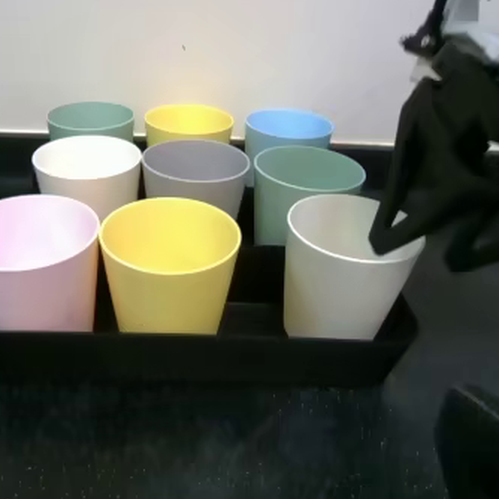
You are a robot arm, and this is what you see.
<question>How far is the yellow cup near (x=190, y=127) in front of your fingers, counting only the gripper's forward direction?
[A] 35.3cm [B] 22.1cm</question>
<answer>[A]</answer>
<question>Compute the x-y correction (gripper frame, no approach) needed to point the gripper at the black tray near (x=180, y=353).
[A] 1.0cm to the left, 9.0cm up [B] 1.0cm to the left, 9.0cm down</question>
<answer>[B]</answer>
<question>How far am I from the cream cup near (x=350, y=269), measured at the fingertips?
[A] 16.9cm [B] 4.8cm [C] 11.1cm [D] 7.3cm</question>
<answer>[A]</answer>
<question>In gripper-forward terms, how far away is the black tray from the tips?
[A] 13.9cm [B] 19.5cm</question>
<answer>[A]</answer>
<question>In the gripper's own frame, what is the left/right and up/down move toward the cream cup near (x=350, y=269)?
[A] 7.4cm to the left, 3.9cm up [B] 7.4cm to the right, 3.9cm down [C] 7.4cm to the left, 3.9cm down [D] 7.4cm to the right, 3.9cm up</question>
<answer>[B]</answer>
